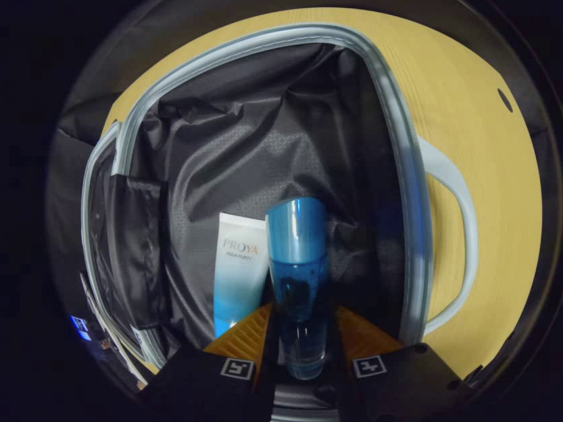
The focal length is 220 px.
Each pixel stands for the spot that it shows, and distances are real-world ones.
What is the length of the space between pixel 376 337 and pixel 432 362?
3.8cm

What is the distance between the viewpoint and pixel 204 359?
6.7 centimetres

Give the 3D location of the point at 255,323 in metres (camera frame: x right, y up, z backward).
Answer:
(-0.016, -0.073, -0.113)

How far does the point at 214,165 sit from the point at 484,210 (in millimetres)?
294

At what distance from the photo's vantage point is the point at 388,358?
62 millimetres

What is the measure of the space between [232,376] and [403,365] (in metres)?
0.066

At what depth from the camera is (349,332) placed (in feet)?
0.314

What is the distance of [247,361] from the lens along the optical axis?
69 millimetres

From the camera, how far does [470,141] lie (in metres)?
0.178

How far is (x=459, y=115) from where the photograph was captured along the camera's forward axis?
18.1cm

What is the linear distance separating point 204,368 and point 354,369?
0.192ft

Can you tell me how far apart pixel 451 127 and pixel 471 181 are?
2.97 inches

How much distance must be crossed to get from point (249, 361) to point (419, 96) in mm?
315

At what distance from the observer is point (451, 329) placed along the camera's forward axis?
6.66 inches

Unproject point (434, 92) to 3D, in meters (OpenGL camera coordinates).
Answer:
(0.184, 0.173, -0.190)

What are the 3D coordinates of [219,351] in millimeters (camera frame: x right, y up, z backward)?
(-30, -73, -80)

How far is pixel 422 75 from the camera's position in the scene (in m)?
0.193

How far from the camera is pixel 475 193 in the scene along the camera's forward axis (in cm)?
17.6
